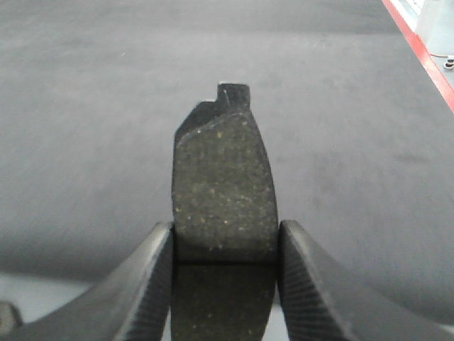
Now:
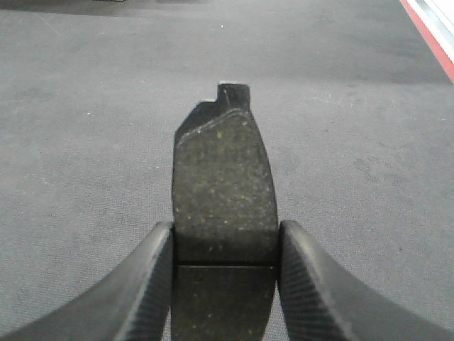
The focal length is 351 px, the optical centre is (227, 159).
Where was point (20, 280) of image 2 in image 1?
[97, 140]
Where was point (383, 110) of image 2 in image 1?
[347, 50]
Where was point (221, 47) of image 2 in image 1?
[221, 11]
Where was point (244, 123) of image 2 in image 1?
moved
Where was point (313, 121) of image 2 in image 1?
[294, 57]
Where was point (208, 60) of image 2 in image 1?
[212, 20]
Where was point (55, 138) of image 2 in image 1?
[102, 69]
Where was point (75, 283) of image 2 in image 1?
[135, 141]
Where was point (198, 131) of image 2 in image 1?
moved
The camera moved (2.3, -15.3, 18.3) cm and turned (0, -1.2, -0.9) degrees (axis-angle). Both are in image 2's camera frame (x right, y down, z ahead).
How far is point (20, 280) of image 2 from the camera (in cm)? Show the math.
Match in image 1: (97, 140)
Lens distortion: small
With the camera's turn undone = (97, 140) rotated by (0, 1.2, 0.9) degrees = (106, 138)
Shift in y = 138 - 280 = -142 px
Pixels from centre = 138 - 159 = -21 px
Depth = (focal length * move down - pixels from centre * move ahead) / shift = (351 * (-15.3) - (-21) * 18.3) / (-142) = (-5370.3 - (-384.3)) / (-142) = -4986 / (-142) = 35.1 cm
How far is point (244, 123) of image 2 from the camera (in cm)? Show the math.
Match in image 1: it moved, so can't triangulate
Estimated depth ≈ 12.5 cm
